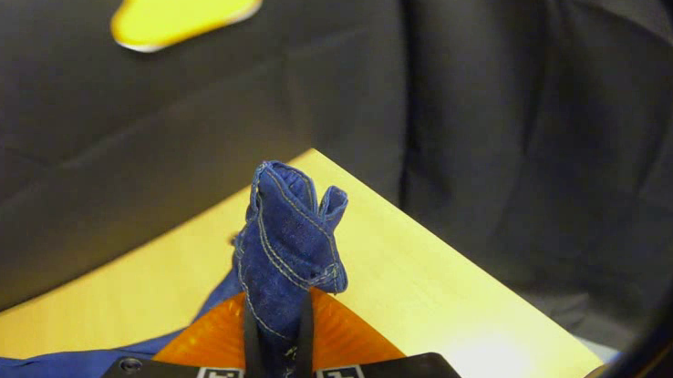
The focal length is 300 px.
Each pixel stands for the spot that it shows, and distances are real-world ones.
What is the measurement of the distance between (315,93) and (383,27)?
7.05 inches

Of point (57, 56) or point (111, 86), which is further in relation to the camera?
point (111, 86)

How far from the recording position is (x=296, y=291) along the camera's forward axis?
0.429ft

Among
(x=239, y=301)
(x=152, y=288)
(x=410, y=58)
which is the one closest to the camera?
(x=239, y=301)

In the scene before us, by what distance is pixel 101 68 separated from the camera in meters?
0.183

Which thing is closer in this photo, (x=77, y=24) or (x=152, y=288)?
(x=77, y=24)

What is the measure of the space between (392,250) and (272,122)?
252mm

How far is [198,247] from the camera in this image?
0.378m

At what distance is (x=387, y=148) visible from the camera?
0.629 metres

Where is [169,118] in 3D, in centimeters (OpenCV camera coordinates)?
(-18.3, -8.8, 27.5)

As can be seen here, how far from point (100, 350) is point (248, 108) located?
1.418 ft

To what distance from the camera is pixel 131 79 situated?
0.214 metres

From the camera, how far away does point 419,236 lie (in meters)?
0.359

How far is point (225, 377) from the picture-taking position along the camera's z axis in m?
0.062

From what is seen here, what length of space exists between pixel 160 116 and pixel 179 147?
0.056m

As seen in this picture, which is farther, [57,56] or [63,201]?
[63,201]

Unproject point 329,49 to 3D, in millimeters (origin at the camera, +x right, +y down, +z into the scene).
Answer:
(-1, -220, 368)

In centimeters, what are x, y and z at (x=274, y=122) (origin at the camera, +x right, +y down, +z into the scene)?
(-8.5, -10.6, 39.2)

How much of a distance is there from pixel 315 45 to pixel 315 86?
0.229ft

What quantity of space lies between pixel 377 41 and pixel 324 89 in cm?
13.6

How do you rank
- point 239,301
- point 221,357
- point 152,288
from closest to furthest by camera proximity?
point 221,357 < point 239,301 < point 152,288

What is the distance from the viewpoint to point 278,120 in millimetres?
394

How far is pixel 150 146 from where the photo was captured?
280mm
